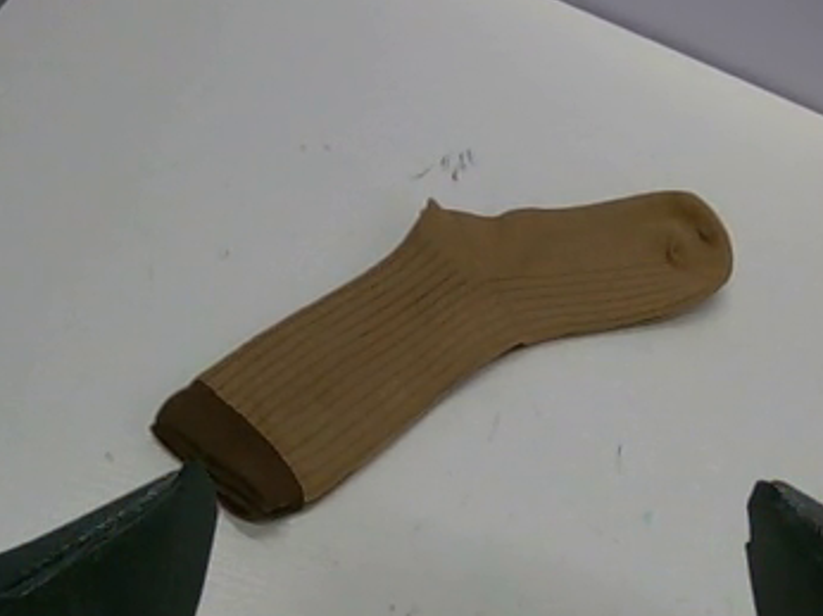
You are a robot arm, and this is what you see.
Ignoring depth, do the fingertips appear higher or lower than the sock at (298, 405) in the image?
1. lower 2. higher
1
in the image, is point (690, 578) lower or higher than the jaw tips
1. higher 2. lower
2
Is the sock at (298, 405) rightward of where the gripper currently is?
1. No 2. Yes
1
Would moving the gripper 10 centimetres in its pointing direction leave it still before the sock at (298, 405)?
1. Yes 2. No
1
